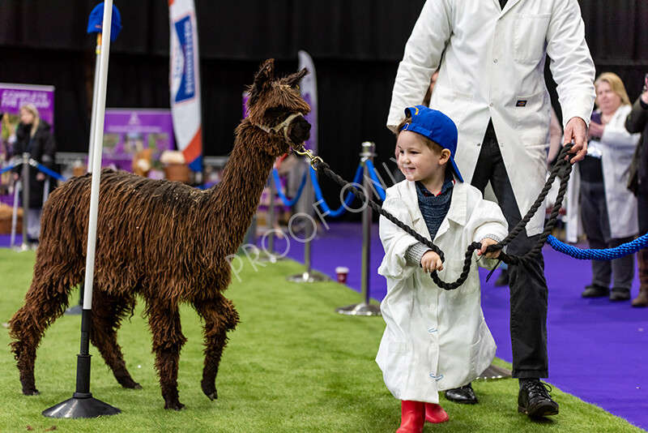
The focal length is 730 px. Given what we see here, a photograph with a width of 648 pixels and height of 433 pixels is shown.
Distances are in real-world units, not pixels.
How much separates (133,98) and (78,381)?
38.7 feet

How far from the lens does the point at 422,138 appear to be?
2412mm

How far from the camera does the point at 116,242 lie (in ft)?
9.02

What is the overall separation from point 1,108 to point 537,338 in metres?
9.91

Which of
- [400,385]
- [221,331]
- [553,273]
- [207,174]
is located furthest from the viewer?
[207,174]

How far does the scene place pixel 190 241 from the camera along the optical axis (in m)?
2.67

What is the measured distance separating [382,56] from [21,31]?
632 centimetres

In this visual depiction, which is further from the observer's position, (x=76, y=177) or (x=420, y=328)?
(x=76, y=177)

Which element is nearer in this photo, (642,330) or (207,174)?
(642,330)

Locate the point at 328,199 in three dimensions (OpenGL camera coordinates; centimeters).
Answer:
(9, 35, -1480)

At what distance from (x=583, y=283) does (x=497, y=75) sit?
15.4ft

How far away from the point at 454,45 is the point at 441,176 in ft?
2.40

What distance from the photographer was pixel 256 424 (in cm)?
264

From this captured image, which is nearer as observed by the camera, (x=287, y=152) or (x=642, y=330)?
(x=287, y=152)

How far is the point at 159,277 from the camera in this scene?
8.82 feet

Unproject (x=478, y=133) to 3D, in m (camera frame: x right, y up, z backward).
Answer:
(0.61, 0.33, -2.88)

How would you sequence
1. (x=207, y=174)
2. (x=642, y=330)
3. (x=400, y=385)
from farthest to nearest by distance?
(x=207, y=174) → (x=642, y=330) → (x=400, y=385)

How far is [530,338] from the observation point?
2.79m

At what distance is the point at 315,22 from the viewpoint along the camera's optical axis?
13344 mm

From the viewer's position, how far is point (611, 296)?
5957mm

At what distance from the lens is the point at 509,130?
2863 millimetres

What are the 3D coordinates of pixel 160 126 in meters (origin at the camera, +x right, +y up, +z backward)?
(-2.47, 1.35, -11.05)

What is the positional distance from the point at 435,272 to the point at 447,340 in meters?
0.28
